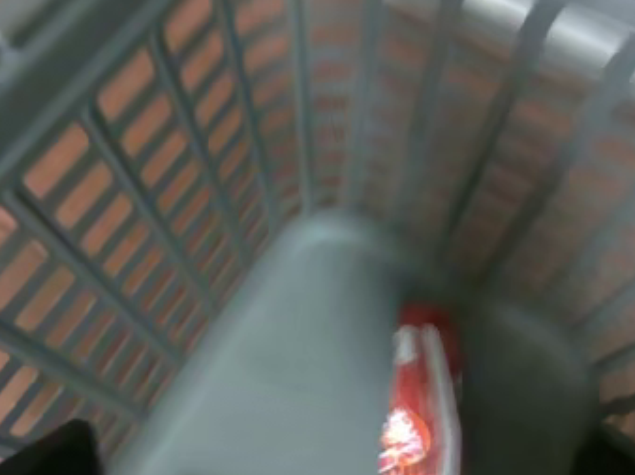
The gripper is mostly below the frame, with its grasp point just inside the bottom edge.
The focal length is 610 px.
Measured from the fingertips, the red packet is 264 millimeters away.
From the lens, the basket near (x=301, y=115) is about 322 millimeters away.
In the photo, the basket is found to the left of the gripper.
